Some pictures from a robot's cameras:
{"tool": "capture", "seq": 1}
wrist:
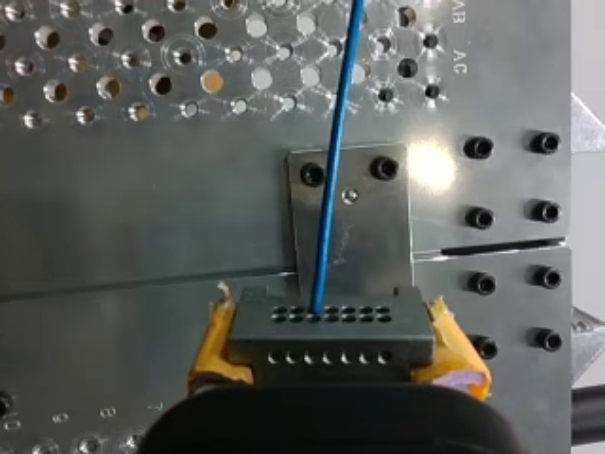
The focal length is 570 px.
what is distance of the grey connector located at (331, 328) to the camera ~11.4 cm
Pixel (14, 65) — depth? ~22.4 cm
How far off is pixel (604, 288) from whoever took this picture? ~29.7 cm
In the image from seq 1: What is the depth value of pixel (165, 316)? ~24.3 cm
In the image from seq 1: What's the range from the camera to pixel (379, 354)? ~11.2 cm
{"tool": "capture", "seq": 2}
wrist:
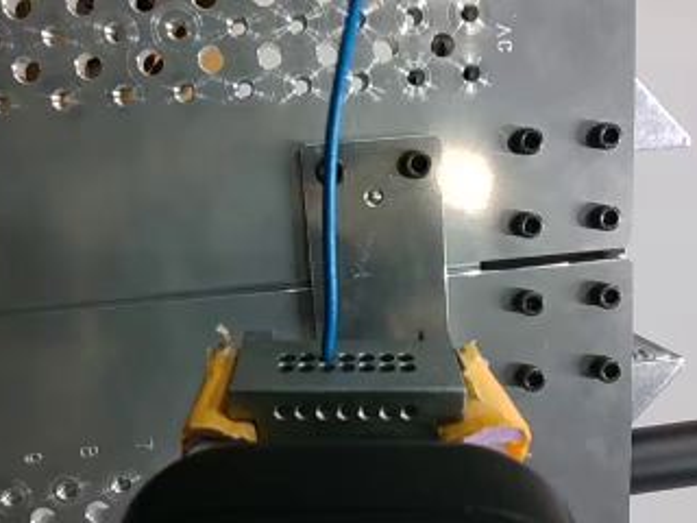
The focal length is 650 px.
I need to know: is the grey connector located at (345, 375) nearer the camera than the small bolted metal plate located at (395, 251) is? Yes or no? yes
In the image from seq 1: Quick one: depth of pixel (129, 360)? ~24.4 cm
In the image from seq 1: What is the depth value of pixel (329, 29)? ~23.1 cm
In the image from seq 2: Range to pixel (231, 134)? ~22.7 cm
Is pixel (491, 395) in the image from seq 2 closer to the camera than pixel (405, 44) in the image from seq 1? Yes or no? yes
